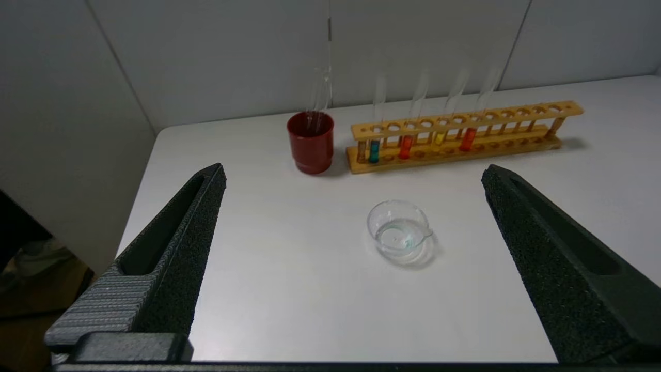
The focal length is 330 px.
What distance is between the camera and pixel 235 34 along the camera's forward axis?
621 mm

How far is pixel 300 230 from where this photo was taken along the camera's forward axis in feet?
1.720

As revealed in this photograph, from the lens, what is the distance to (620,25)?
0.714 metres

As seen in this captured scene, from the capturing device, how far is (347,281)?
46.0cm

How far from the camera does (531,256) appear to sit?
0.093 m

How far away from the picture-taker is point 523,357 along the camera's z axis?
15.02 inches

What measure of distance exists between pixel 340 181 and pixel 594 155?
1.562 feet

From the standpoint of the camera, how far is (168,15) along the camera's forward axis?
57.9 centimetres

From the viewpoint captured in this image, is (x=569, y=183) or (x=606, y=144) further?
(x=606, y=144)

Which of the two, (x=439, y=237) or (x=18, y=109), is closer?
(x=439, y=237)

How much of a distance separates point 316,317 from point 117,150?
2.127ft

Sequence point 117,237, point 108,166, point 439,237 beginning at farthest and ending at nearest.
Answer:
point 117,237 > point 108,166 > point 439,237

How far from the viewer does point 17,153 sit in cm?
74.8

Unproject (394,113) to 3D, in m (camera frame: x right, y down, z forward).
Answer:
(0.149, -0.153, 0.731)

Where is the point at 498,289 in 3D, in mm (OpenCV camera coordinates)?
(229, 141, 441)

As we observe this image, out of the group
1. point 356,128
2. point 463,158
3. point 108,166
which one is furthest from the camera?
point 108,166

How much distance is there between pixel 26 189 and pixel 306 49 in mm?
790

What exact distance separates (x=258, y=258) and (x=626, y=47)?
93.2 centimetres

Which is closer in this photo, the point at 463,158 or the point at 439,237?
the point at 439,237

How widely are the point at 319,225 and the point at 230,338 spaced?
20.4 cm

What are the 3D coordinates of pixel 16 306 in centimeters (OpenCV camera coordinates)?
(-121.0, 47.8, 129.0)

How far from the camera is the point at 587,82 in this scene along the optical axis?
0.790 meters

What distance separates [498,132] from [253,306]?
54.4cm
